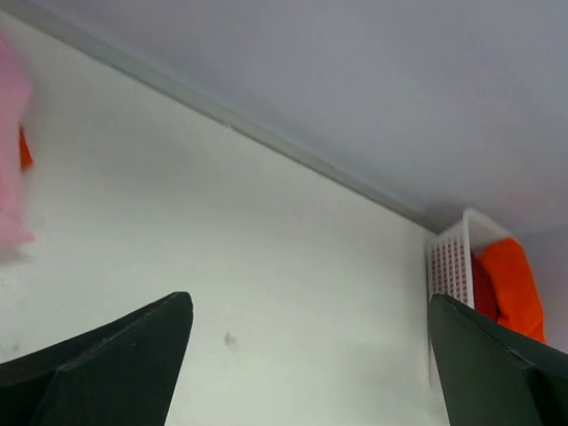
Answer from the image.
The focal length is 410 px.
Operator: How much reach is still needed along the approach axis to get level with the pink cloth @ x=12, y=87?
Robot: approximately 228 millimeters
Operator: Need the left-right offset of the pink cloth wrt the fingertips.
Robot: left: 248 millimeters
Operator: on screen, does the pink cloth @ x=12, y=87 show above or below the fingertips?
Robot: above
